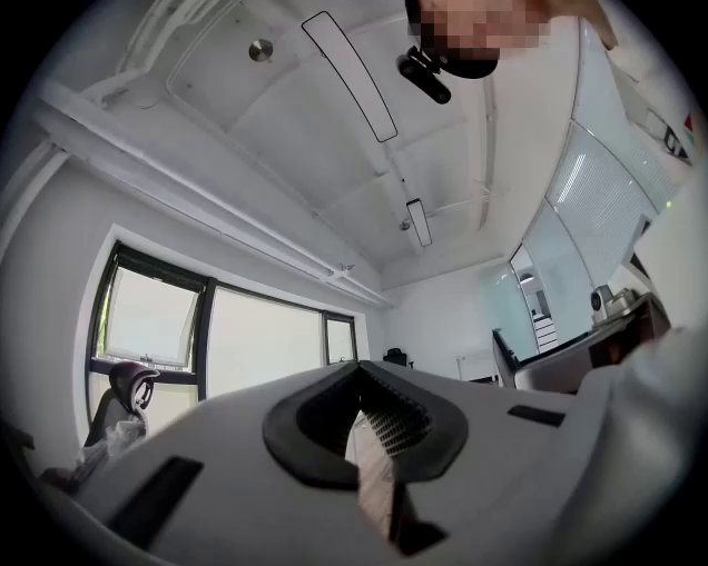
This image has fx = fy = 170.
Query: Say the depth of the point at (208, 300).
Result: about 122 cm
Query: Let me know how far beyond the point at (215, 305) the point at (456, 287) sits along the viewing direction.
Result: about 207 cm
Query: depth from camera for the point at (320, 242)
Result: about 238 cm
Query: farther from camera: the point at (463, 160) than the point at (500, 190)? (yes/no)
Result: no
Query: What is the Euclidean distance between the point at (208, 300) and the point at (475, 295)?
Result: about 437 cm
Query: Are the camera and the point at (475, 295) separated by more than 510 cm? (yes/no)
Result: no
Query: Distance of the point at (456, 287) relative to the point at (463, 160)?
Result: about 254 cm
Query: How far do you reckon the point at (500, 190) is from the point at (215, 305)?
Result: about 464 cm
